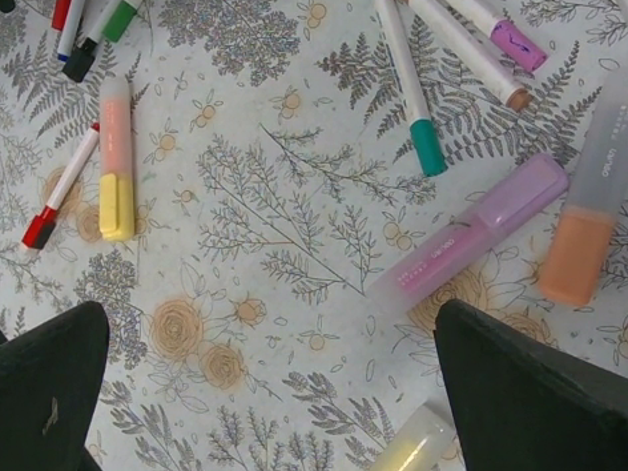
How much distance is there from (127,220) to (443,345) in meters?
0.288

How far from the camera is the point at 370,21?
0.354 metres

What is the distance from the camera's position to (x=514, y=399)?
0.338 feet

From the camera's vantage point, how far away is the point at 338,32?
0.360m

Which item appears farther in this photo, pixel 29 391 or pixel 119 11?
pixel 119 11

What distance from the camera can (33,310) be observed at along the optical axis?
41.6 cm

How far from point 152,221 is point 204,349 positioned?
3.78 inches

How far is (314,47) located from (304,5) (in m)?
0.031

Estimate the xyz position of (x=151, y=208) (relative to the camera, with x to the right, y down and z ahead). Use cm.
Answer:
(-11.3, -1.9, 39.1)

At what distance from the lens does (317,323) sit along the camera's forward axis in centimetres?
33.7

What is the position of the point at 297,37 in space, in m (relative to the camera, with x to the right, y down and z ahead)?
(-0.011, -0.126, 0.370)

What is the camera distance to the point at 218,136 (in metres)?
0.380

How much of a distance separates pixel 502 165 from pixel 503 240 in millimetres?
40

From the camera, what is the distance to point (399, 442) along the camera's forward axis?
0.300 meters

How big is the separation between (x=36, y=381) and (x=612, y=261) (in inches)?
10.71

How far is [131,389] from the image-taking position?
376 mm

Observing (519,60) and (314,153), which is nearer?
(519,60)

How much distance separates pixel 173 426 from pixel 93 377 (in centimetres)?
24.7

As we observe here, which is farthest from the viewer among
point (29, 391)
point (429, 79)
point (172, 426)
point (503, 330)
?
point (172, 426)

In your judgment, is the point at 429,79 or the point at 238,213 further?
the point at 238,213

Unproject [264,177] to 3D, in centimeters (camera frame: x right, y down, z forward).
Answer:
(-3.2, -3.6, 36.4)

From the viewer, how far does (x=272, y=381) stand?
34.2cm

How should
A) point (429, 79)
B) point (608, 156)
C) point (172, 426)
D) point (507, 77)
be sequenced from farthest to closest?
1. point (172, 426)
2. point (429, 79)
3. point (507, 77)
4. point (608, 156)
